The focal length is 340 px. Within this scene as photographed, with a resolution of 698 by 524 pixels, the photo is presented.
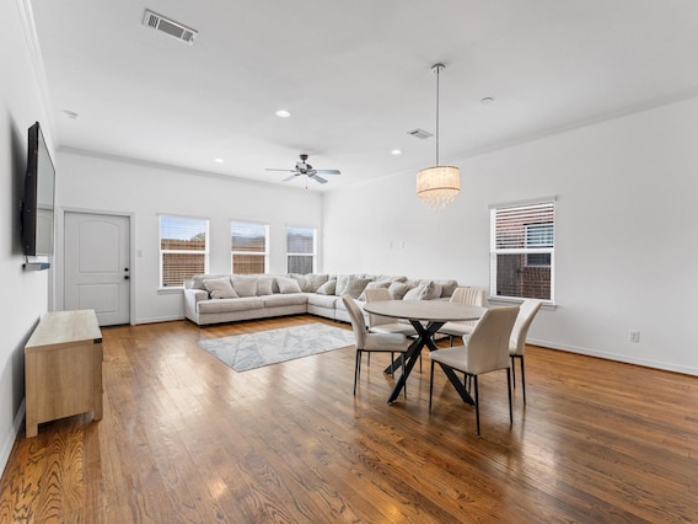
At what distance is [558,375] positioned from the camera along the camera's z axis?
3486 mm

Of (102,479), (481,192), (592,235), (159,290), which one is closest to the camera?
(102,479)

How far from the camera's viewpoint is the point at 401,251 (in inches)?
264

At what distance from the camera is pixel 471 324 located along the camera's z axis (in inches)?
157

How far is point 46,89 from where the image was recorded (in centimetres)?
365

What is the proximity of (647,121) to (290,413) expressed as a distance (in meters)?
4.90

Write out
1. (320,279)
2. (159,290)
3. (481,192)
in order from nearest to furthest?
(481,192), (159,290), (320,279)

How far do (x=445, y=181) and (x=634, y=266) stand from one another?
255 centimetres

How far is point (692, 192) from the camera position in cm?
346

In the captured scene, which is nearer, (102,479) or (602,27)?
(102,479)

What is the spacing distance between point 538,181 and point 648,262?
1645 mm

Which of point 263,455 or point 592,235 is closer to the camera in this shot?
point 263,455

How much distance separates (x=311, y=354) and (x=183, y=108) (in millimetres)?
3365

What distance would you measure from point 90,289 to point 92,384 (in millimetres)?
4128

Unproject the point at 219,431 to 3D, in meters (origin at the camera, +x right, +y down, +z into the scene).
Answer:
(-0.92, 1.21, 2.43)

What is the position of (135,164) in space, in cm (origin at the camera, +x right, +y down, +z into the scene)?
(-386, -177, 619)

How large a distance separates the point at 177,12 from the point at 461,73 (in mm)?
2406

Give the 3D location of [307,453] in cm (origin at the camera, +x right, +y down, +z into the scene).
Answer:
(-26, 122, 214)

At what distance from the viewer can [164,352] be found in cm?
442

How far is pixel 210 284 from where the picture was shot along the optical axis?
20.9 feet

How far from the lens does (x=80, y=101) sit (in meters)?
3.94

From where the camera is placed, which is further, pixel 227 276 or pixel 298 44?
pixel 227 276

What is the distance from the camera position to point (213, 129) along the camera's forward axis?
4681mm
